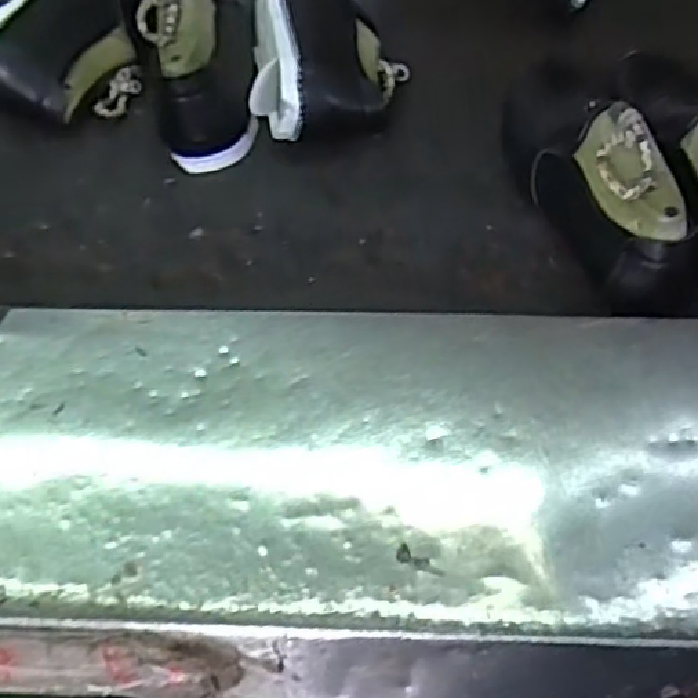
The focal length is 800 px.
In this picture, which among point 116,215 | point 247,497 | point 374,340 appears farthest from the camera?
point 116,215

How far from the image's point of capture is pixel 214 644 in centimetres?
43.4

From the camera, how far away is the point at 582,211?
23.53 inches

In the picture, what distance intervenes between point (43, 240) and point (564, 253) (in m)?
0.428

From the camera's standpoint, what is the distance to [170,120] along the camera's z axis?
714 millimetres

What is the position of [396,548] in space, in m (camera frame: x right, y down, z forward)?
(0.028, 0.116, 0.452)

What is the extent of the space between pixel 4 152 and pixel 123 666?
509 millimetres

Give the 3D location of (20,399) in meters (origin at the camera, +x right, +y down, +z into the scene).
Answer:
(-0.217, 0.035, 0.552)

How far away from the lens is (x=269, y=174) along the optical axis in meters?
0.729

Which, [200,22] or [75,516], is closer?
[75,516]

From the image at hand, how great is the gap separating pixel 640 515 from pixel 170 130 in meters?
0.509

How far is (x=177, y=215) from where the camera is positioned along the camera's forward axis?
0.700 meters

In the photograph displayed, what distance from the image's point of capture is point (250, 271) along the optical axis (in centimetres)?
65.1

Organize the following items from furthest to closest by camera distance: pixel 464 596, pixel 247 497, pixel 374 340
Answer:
pixel 374 340, pixel 247 497, pixel 464 596

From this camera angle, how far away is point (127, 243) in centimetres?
68.2

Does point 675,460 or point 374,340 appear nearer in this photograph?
point 675,460

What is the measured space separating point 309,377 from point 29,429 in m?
0.184

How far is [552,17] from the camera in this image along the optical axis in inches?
32.79

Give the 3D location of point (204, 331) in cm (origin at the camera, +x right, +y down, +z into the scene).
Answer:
(-9.8, -1.1, 56.6)

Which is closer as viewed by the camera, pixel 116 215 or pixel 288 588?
pixel 288 588

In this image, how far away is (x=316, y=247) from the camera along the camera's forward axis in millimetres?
662

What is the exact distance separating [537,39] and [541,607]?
638mm

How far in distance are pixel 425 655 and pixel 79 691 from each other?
202 mm
